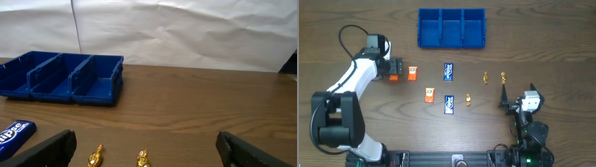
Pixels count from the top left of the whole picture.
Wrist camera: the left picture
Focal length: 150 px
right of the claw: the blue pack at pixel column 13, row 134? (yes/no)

No.

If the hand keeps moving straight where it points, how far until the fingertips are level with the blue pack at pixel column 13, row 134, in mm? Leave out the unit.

114

